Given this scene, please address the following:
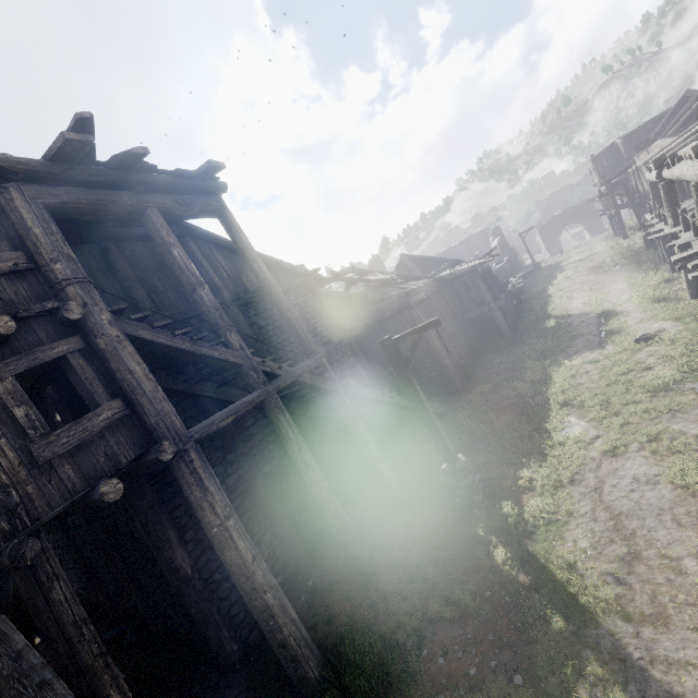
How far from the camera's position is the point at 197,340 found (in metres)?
7.33

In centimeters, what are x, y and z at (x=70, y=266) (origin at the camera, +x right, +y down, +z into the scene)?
(-476, -141, 596)

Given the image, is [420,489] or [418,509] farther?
[420,489]

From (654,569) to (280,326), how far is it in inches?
435

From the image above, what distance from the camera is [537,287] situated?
29109mm

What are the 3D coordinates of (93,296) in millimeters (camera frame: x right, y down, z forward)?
(-4443, -919, 6062)

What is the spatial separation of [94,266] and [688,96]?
43813mm

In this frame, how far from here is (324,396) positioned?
11.1 meters

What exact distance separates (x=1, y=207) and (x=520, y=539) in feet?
36.7

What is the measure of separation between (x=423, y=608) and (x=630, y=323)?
13.7m

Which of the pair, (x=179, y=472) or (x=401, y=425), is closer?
(x=179, y=472)

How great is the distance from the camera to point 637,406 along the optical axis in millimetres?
8781

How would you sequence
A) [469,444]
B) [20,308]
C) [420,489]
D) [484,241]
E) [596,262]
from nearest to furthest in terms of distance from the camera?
[20,308] < [420,489] < [469,444] < [596,262] < [484,241]

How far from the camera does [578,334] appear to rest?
15.4 meters

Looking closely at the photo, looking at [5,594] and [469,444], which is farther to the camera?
[469,444]

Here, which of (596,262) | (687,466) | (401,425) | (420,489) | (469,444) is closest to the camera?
(687,466)

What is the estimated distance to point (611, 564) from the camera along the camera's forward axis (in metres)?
5.57

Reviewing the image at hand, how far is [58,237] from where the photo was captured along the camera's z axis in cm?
601

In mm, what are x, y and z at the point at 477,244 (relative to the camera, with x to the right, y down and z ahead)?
(21400, -17393, 58281)

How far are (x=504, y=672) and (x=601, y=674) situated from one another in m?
1.19

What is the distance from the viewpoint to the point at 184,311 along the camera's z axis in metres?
9.84

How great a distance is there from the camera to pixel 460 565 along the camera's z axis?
725cm

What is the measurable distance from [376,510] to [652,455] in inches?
273
